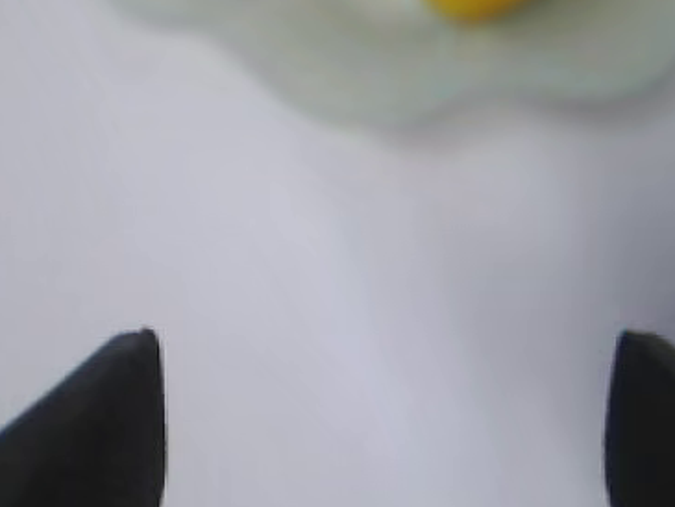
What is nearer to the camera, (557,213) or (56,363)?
(557,213)

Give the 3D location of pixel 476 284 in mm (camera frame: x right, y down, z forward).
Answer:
(41, 9, 271)

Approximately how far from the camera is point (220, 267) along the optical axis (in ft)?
0.955

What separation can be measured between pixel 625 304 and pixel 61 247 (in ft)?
0.588

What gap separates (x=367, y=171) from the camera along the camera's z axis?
0.909 ft

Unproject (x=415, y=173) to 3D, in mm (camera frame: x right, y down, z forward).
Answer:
(24, -24, 273)

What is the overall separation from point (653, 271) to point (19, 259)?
20.2 cm

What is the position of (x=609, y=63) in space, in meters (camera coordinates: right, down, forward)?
(0.065, -0.045, 0.214)

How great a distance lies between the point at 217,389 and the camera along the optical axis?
0.964ft

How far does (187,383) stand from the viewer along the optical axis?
0.972 feet

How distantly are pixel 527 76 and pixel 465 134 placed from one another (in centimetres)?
4.5

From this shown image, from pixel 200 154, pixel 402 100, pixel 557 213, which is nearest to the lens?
pixel 402 100

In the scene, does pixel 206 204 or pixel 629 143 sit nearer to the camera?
pixel 629 143

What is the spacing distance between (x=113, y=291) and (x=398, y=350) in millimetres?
95

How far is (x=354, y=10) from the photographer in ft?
0.814

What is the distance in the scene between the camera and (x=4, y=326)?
1.023 ft

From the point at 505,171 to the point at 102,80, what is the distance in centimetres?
13.5

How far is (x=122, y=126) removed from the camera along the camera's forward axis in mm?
297

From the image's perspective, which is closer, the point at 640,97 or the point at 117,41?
the point at 640,97

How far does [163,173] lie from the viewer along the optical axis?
294mm

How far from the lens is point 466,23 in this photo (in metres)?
0.238

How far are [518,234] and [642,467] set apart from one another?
163 mm

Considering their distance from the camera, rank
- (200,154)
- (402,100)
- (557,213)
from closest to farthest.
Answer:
1. (402,100)
2. (557,213)
3. (200,154)
